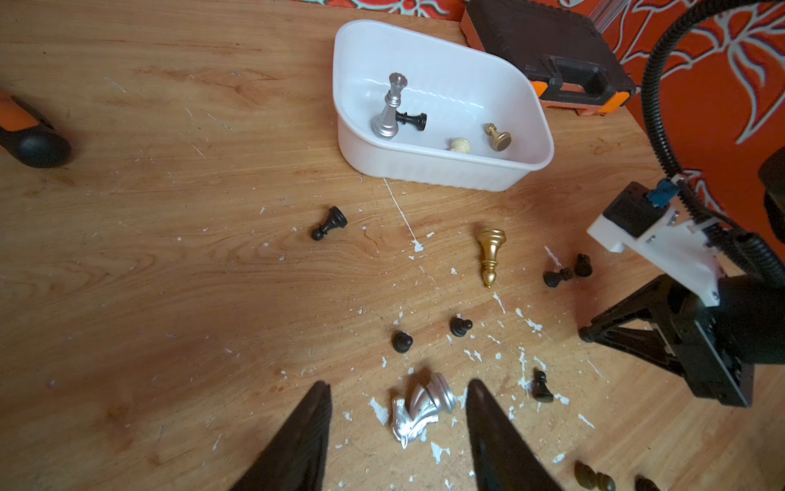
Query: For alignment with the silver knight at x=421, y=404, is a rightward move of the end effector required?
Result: yes
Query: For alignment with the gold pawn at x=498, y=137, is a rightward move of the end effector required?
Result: yes
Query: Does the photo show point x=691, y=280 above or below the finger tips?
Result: Point x=691, y=280 appears above the finger tips in the photo.
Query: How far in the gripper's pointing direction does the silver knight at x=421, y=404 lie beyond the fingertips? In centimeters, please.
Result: I'd say 7.0 cm.
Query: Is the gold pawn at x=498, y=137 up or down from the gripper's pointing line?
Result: It's up in the gripper's frame.
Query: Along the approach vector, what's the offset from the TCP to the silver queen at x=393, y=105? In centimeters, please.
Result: Approximately 25.3 cm.
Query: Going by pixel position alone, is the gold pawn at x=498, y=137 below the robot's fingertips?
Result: No.
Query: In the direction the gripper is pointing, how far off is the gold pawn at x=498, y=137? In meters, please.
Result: 0.311 m more.
